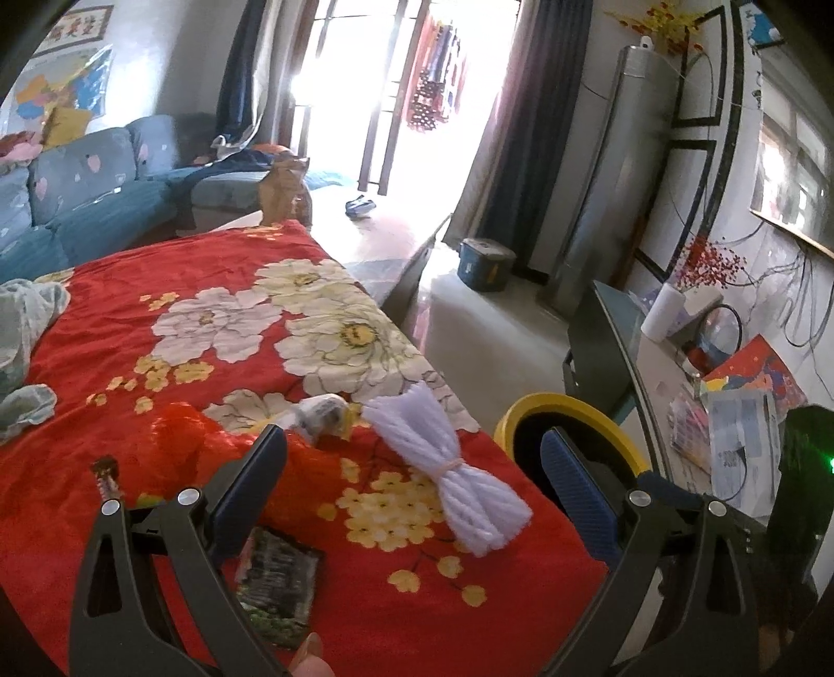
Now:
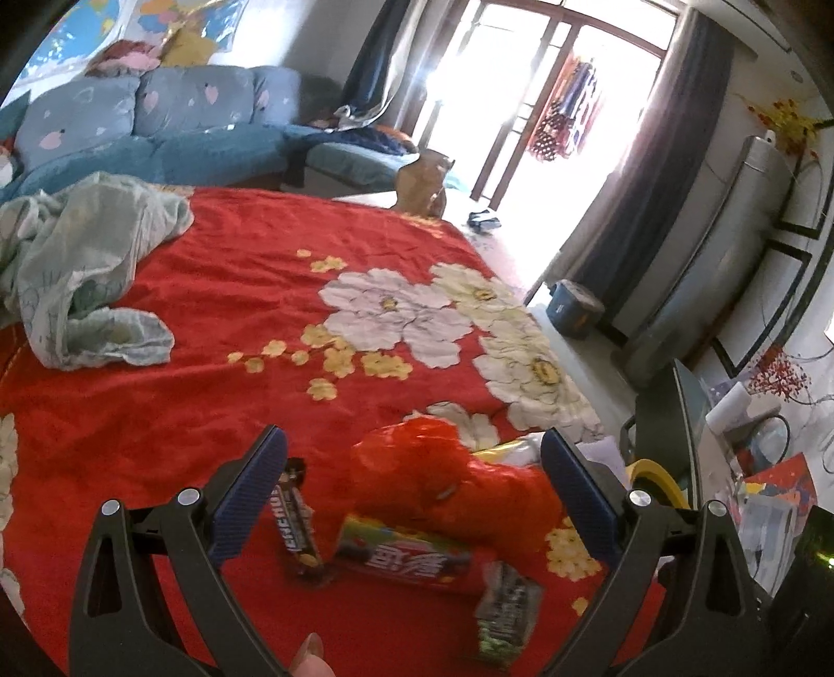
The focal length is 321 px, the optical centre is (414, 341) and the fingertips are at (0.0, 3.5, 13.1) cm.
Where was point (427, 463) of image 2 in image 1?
[172, 442]
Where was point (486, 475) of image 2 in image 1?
[217, 444]
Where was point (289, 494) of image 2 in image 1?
[106, 483]
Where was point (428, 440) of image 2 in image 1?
[169, 422]
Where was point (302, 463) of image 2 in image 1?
[114, 461]
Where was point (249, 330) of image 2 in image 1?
[100, 375]
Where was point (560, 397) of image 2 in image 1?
[375, 355]
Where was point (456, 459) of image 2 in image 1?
[191, 433]
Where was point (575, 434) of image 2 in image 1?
[390, 388]
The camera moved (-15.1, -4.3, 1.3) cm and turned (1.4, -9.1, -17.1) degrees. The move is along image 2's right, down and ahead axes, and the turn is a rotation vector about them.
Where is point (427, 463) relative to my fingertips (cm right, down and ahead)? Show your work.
Same point in image 1: (172, 442)
Lens distortion: too large to triangulate
Depth ≈ 16.7 cm
Right of the camera ≈ 0.7 cm
Down from the camera ≈ 6.7 cm
From the fingertips = (right, down, depth) - fingertips = (0.7, 6.7, 16.7) - (0.0, 3.5, 13.1) = (0.7, 3.2, 3.6) cm
Would closing now pinch that exact spot? no
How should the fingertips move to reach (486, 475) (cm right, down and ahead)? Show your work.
Same point in image 1: (217, 444)
Lens distortion: too large to triangulate
Depth ≈ 17.0 cm
Right of the camera ≈ 4.2 cm
Down from the camera ≈ 7.7 cm
From the fingertips = (right, down, depth) - fingertips = (4.2, 7.7, 17.0) - (0.0, 3.5, 13.1) = (4.2, 4.2, 3.9) cm
Would closing now pinch that exact spot? no
